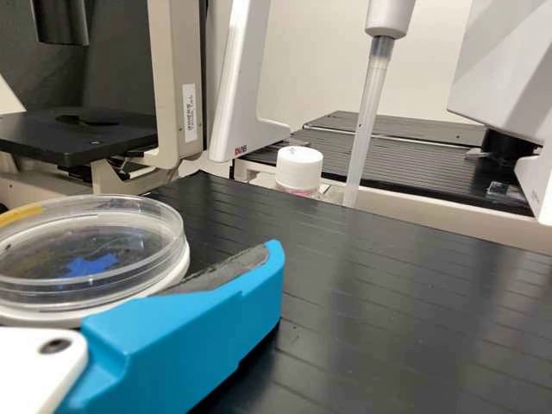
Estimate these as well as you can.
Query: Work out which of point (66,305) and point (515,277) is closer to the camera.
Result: point (66,305)
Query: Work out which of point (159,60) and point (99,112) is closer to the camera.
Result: point (159,60)
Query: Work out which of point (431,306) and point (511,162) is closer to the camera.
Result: point (431,306)
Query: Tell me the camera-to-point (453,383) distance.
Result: 14.4 cm
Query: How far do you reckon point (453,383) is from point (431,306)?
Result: 4.9 cm
